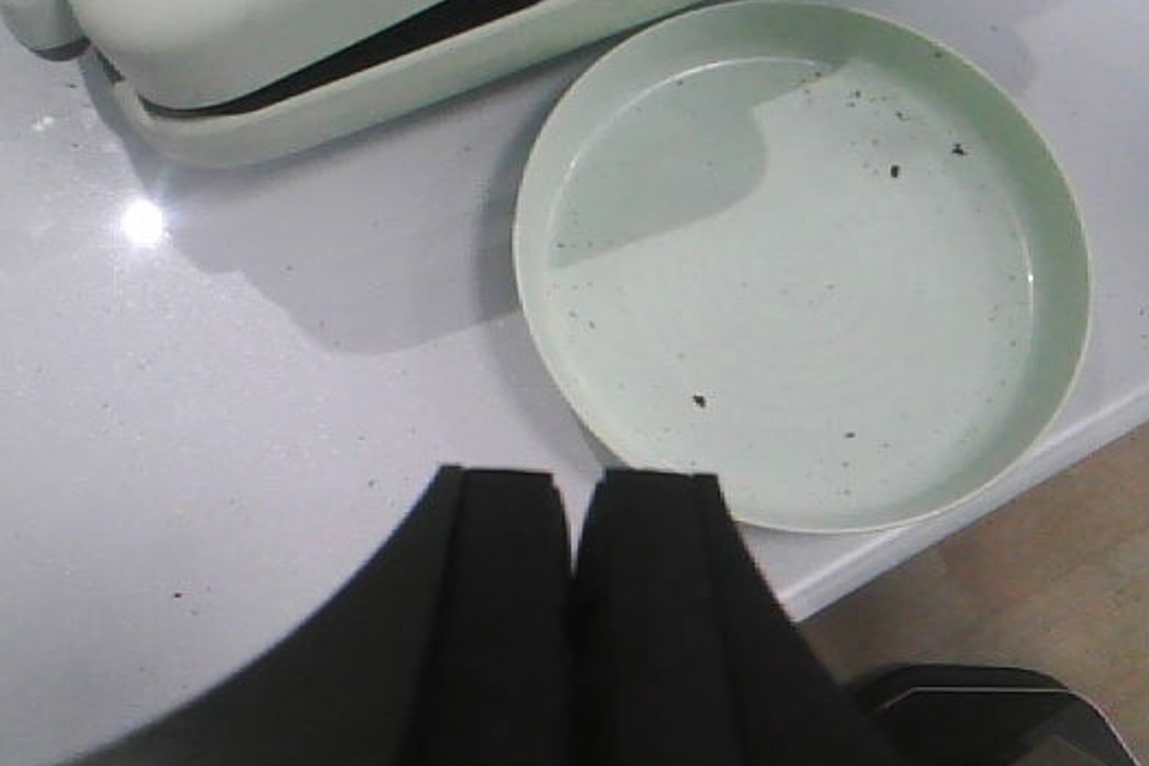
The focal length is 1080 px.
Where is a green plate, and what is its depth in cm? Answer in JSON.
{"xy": [797, 265], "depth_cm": 36.7}
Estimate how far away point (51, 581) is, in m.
0.32
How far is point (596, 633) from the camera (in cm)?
8.8
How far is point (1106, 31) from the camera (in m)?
0.41
